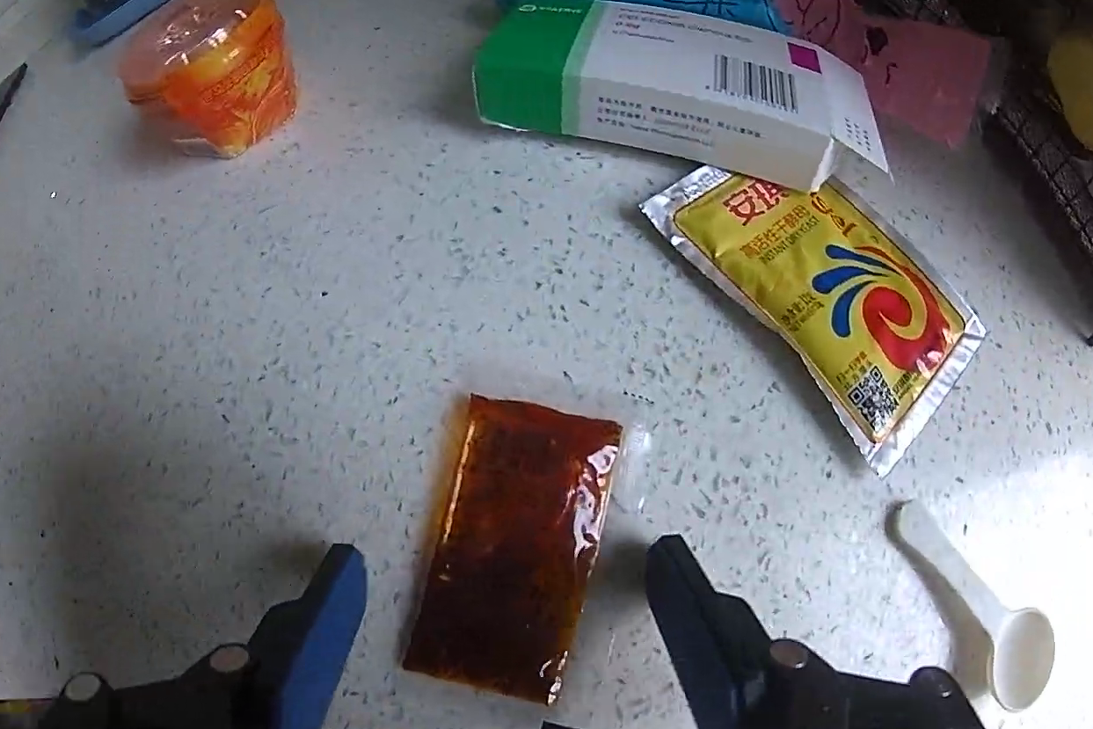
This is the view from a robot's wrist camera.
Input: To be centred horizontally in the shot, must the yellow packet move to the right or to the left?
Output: left
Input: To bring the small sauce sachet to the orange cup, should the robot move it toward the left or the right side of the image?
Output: left
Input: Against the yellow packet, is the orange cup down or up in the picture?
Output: up
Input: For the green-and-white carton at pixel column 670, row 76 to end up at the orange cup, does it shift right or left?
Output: left
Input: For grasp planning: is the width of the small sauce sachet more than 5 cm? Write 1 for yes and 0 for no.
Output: 0
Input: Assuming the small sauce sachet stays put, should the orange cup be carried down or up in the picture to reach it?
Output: down
